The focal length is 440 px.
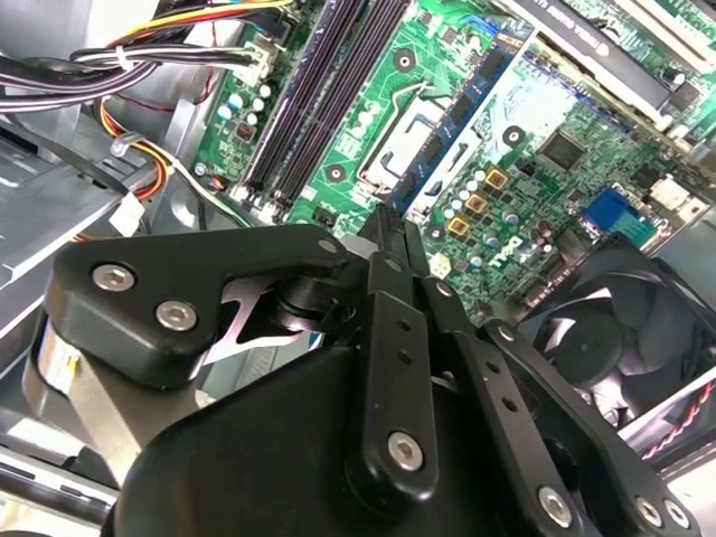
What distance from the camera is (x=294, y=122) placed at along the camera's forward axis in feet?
0.829

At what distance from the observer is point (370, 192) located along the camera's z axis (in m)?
0.274

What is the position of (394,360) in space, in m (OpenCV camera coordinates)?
(0.007, 0.017, 0.081)

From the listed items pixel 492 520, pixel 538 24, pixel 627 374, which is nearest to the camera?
pixel 492 520

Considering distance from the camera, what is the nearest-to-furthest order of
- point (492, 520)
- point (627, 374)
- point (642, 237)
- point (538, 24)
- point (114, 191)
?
point (492, 520)
point (538, 24)
point (627, 374)
point (114, 191)
point (642, 237)

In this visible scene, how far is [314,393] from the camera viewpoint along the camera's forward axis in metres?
0.075

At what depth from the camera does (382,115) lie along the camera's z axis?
25.3cm

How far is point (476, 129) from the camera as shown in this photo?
250 millimetres

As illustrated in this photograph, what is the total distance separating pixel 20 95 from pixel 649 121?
0.264 m

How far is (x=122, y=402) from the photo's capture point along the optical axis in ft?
0.222

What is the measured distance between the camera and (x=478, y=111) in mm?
160

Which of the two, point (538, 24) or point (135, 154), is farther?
point (135, 154)

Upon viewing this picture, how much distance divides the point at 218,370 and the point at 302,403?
0.258 m

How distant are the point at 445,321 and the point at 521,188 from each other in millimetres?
186

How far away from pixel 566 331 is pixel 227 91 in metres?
0.224

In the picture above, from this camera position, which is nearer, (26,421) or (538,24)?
(538,24)

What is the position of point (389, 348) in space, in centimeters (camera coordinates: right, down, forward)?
(0.6, 1.6, 8.4)

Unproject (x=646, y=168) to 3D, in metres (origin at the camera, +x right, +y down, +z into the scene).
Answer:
(0.168, -0.056, 0.254)

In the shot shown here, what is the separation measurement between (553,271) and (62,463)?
0.300 meters

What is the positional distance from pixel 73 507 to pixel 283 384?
20.2 cm

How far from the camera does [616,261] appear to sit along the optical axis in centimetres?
21.6

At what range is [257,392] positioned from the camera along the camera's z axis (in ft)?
0.230

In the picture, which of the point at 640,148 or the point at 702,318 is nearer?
the point at 702,318
